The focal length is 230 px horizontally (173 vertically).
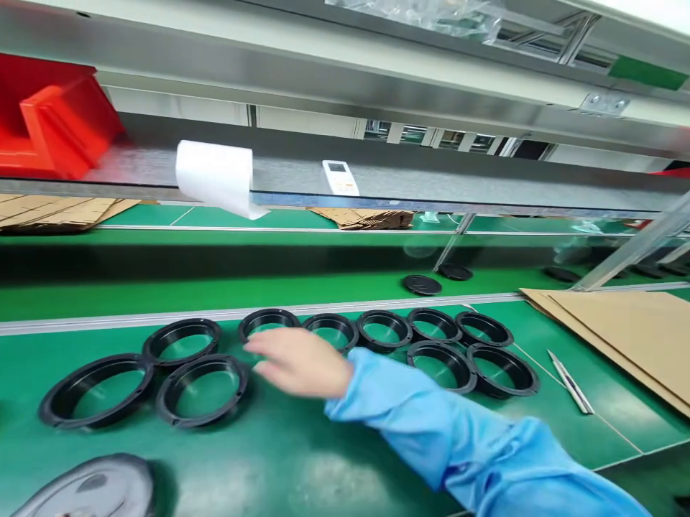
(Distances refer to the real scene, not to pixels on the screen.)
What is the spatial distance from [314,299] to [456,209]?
1.12 metres

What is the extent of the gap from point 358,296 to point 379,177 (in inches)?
43.13

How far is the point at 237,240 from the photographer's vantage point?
1.11 metres

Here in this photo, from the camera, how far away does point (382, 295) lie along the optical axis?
1487mm

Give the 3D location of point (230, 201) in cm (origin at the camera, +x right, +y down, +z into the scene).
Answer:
(-17.1, -11.2, 33.1)

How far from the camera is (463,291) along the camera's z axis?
2.562ft

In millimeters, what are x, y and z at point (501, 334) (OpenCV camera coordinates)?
(368, 238, 566)

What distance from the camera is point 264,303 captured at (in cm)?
133.0

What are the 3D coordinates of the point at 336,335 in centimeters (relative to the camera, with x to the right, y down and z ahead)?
(-2.1, 23.1, 52.0)

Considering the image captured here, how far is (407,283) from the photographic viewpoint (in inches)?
29.07

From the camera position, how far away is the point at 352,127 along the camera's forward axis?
2085mm

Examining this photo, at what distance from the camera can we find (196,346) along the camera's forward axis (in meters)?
0.45

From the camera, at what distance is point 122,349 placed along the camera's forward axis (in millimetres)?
693

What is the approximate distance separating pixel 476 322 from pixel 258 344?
539mm

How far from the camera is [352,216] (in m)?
1.26
